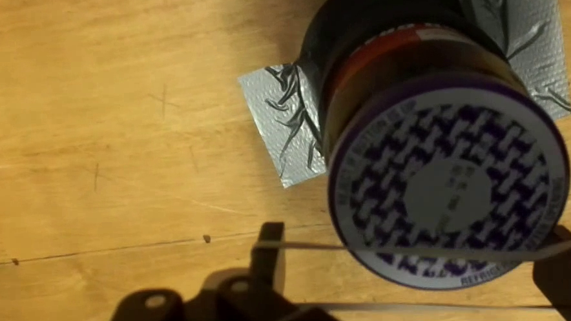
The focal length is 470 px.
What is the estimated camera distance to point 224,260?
0.31 meters

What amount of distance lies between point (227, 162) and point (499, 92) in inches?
7.54

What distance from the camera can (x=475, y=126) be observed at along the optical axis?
11.6 cm

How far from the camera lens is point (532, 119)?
0.11m

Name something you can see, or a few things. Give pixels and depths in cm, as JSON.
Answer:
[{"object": "pale elastic rubber", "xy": [437, 253], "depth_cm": 13.4}]

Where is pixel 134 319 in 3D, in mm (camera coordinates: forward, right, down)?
(102, -32, 34)

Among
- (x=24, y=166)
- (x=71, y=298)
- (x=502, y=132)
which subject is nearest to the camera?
(x=502, y=132)

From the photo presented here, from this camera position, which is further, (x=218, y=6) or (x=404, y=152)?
(x=218, y=6)

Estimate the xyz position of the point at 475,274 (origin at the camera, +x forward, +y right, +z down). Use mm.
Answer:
(136, 57, 34)

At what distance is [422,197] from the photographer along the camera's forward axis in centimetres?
12.8

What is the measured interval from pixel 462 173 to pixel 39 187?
270 millimetres

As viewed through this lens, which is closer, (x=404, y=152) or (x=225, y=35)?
(x=404, y=152)

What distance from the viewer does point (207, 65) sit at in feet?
0.85

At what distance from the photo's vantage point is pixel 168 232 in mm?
309

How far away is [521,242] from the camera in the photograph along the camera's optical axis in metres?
0.13

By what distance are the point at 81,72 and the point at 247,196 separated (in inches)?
4.47

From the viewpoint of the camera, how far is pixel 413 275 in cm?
13.9

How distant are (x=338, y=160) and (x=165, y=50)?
16.3 cm
